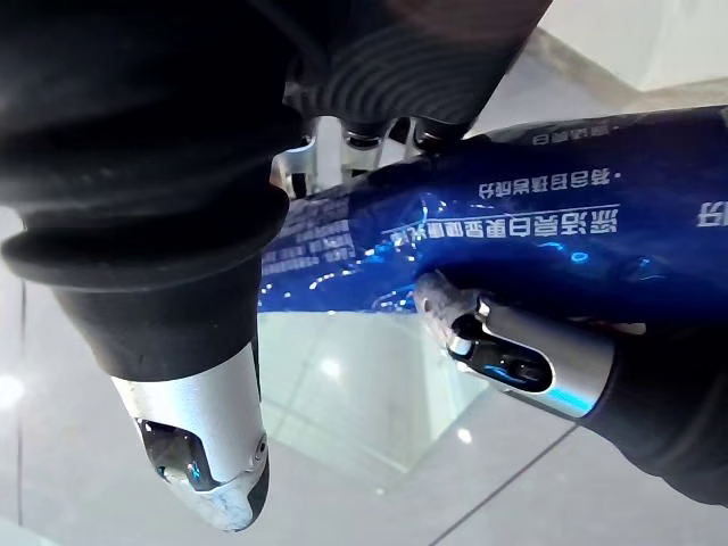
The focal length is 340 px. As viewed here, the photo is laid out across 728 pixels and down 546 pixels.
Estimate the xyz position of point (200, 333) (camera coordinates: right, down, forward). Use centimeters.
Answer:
(-2.9, 0.9, 6.4)

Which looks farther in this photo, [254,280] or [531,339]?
[531,339]

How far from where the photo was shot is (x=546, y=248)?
92mm

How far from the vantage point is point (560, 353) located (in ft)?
0.29

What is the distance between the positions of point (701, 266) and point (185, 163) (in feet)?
0.35

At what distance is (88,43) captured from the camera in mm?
30

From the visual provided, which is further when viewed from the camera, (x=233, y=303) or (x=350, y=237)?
(x=350, y=237)

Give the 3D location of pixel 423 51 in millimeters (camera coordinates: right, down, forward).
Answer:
(12, -41, 61)

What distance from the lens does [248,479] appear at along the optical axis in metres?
0.08

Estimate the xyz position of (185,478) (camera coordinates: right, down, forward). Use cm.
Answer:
(-3.8, 4.3, 7.6)

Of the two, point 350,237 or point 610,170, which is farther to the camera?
point 350,237

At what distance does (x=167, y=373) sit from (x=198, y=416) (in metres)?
0.01

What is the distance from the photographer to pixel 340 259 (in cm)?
12.6

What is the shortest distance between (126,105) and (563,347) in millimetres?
100

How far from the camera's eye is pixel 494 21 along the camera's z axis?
60 millimetres

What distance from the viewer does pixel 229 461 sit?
7.8 cm

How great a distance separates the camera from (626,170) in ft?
0.27

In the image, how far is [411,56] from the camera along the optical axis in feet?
0.20

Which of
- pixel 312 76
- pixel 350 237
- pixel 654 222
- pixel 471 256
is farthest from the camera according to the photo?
pixel 350 237

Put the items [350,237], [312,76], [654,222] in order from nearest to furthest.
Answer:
1. [312,76]
2. [654,222]
3. [350,237]

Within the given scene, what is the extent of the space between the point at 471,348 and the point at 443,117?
2.35 inches

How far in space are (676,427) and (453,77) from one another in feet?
0.31
